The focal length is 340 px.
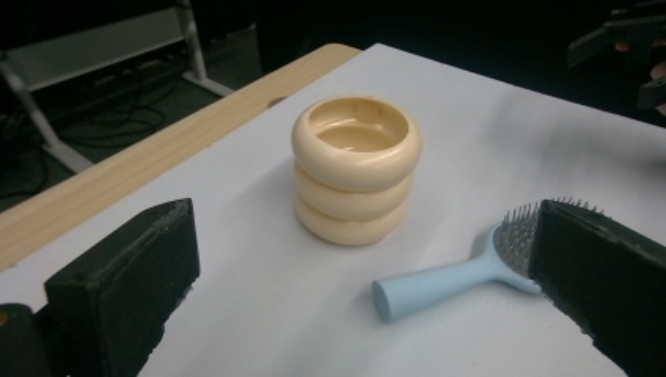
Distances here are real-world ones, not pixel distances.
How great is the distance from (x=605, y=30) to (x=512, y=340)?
12.65 inches

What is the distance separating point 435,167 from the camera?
38.4 centimetres

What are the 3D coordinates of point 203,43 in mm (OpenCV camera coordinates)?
(-801, -906, 2119)

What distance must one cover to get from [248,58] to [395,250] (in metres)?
2.11

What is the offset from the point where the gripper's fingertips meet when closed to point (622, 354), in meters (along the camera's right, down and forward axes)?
(0.046, 0.026, -0.047)

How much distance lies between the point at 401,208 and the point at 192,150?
0.27 metres

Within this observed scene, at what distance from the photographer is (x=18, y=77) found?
1.19 m

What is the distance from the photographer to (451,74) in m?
0.56

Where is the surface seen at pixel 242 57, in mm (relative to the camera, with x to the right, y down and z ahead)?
(-562, -827, 2150)

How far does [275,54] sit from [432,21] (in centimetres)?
96.7

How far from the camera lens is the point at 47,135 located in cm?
132.7

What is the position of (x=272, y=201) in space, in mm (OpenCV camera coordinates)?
(-57, 14, 332)

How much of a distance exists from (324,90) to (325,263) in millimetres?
295

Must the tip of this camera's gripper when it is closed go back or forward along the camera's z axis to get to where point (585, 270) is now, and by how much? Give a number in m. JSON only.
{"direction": "back", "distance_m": 0.041}

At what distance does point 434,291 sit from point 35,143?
1.77 m

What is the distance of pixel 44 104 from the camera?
158.2 cm

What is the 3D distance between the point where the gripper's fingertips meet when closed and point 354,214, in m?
0.15

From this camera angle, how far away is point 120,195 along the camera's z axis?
0.36 m

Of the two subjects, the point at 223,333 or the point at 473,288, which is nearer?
the point at 223,333

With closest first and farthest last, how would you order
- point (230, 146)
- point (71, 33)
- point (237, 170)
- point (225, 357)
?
point (225, 357) → point (237, 170) → point (230, 146) → point (71, 33)

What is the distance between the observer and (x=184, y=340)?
23.4 centimetres

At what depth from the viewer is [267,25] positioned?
1.46 metres

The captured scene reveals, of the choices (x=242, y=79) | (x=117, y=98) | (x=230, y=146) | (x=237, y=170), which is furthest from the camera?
(x=242, y=79)

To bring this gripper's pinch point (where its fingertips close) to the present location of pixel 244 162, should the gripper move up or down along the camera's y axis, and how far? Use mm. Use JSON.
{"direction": "up", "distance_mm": 34}

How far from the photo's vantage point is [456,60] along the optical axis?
0.70 m

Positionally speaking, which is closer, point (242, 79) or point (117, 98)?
point (117, 98)

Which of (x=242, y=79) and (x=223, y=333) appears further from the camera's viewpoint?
(x=242, y=79)
